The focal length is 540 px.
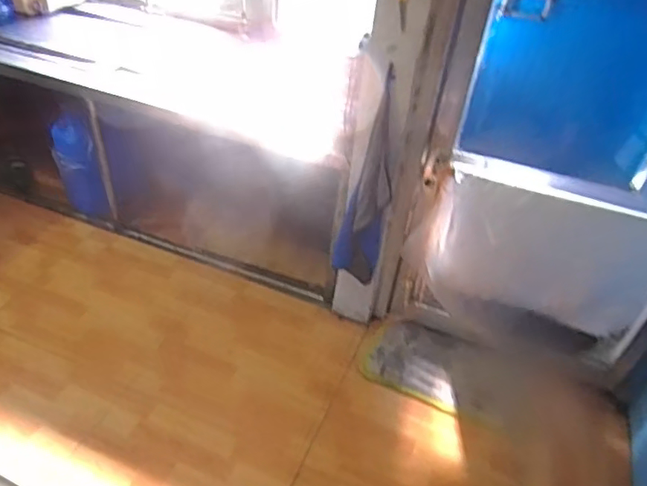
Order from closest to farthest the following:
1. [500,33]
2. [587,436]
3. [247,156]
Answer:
[587,436]
[247,156]
[500,33]

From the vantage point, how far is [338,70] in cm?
235.1

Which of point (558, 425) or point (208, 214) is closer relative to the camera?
point (558, 425)

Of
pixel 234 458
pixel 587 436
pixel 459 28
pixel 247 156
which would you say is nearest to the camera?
pixel 459 28

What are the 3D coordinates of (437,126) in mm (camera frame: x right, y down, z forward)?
(328, -332, 1591)

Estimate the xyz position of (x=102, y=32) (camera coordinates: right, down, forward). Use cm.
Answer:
(-100.3, -95.1, 247.4)

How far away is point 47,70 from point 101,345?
3.826ft

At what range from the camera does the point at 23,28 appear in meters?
2.438

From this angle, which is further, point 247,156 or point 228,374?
point 247,156

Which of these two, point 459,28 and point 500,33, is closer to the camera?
point 459,28

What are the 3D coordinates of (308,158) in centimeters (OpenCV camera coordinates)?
(-5.9, -32.8, 212.4)

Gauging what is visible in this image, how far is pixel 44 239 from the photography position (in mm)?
2330

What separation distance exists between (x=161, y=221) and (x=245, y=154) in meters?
0.531

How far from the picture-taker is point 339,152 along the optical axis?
1.745m

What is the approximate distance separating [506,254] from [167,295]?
49.71 inches

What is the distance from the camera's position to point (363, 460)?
1576mm

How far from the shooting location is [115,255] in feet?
7.350

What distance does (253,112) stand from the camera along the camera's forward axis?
7.430 feet

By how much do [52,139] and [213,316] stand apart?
44.28 inches

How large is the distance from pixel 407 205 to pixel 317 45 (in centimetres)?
107.7

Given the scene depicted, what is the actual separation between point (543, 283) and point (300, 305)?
0.849 m

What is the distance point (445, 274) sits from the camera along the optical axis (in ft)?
5.596

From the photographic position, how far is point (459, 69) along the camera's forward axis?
58.40 inches
